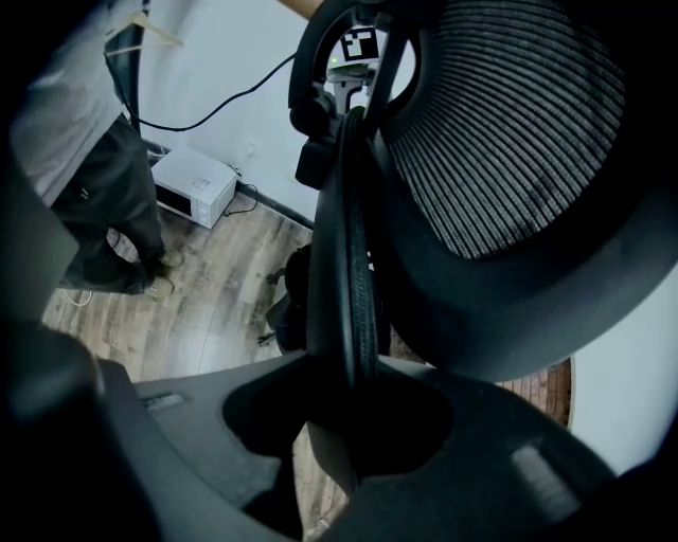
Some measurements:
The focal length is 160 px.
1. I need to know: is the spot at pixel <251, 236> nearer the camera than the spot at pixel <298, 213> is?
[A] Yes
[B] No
[A] Yes
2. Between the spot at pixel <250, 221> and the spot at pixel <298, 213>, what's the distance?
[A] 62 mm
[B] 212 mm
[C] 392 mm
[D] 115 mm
[C] 392 mm
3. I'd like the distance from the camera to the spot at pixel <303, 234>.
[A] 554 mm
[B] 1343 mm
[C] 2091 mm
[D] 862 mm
[B] 1343 mm
